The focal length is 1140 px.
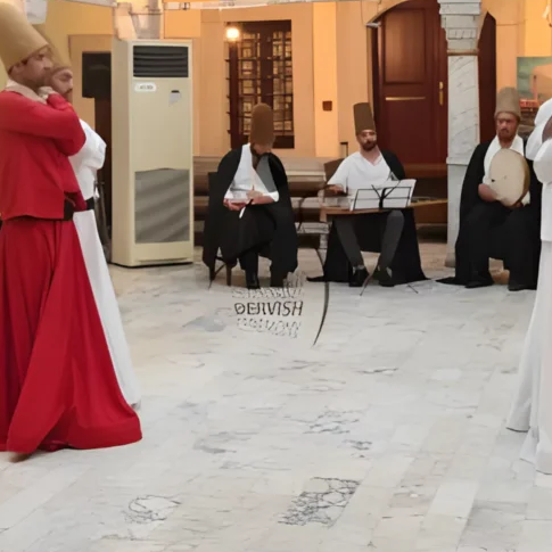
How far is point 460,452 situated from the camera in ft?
14.5

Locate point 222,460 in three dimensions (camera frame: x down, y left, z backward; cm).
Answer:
(70, 20, -434)

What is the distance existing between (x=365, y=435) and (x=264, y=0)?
6120 mm

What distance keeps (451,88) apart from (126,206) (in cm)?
278

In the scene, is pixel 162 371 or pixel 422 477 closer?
pixel 422 477

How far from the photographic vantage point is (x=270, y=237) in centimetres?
835

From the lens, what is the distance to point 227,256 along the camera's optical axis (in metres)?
8.32

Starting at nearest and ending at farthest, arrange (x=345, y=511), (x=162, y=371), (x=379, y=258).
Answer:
(x=345, y=511) < (x=162, y=371) < (x=379, y=258)

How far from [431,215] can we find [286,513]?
765 cm

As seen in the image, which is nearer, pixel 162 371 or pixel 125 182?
pixel 162 371

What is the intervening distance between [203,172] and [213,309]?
3670mm

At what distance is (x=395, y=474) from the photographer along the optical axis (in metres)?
4.17

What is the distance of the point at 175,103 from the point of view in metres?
9.29

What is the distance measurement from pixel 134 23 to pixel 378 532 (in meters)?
6.87

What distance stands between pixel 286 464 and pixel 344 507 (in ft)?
1.66

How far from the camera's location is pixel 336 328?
22.9 feet

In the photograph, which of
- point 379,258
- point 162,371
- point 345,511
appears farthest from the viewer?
point 379,258

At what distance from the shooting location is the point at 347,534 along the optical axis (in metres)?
3.55

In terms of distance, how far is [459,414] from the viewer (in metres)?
4.97

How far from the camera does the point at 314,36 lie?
1273 cm

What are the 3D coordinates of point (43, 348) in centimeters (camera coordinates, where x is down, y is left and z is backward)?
(27, 87, -429)

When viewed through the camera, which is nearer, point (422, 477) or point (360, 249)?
point (422, 477)

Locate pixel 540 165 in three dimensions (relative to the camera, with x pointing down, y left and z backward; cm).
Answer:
(-39, -94, -408)
